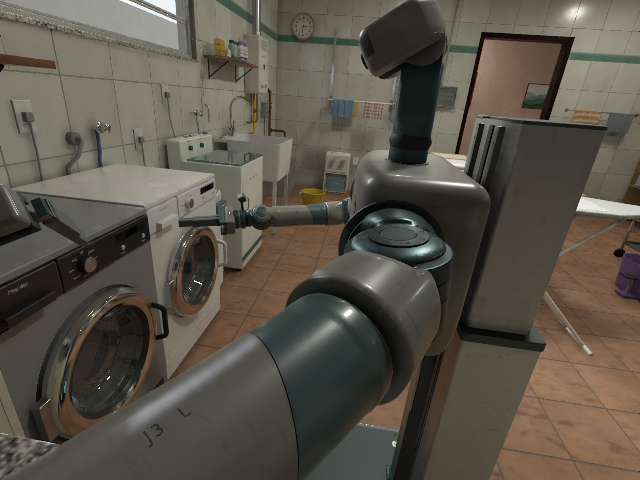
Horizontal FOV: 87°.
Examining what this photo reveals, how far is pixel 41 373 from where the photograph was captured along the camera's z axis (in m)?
0.86

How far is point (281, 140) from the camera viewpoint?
3.45 m

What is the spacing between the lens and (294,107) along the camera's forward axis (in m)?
4.81

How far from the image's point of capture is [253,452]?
15.9 centimetres

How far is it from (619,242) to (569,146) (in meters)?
4.60

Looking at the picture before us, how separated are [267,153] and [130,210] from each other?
6.366ft

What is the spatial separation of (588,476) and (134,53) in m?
2.88

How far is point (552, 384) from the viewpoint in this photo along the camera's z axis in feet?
5.62

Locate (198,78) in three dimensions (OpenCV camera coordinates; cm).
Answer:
(-93.5, -124.3, 259.9)

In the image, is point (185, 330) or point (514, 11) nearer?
point (185, 330)

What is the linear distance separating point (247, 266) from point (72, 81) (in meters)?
1.55

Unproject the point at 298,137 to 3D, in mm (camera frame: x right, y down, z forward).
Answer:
(-316, -1505, 4957)

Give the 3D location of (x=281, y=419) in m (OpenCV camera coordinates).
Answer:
(-0.020, 0.092, 0.174)

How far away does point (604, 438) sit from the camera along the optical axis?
1.44 metres

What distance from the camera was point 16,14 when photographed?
1.28 meters

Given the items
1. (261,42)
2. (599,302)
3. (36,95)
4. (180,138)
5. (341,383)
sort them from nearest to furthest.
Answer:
1. (341,383)
2. (36,95)
3. (180,138)
4. (599,302)
5. (261,42)

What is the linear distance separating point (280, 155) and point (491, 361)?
2.73 meters

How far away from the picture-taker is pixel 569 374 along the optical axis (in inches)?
70.41

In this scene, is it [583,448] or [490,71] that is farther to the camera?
[490,71]

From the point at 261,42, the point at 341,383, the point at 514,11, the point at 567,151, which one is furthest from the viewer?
the point at 514,11

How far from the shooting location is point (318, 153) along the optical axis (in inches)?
196.99

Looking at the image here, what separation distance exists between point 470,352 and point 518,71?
6.58 meters

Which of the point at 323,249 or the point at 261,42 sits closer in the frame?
the point at 323,249
